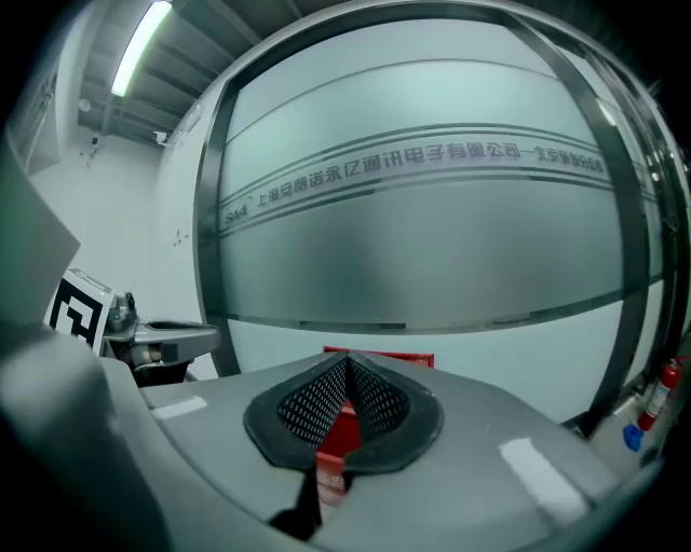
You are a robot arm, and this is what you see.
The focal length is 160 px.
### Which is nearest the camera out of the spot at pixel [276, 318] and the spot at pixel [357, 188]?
The spot at pixel [357, 188].

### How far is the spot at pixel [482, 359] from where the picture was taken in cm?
37.9 cm.

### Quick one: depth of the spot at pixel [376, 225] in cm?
46.4 cm.

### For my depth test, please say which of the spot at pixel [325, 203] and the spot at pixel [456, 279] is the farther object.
The spot at pixel [325, 203].

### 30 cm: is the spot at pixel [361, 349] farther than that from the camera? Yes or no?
Yes.

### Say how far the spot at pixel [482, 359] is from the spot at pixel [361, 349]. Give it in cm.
38.9 cm.

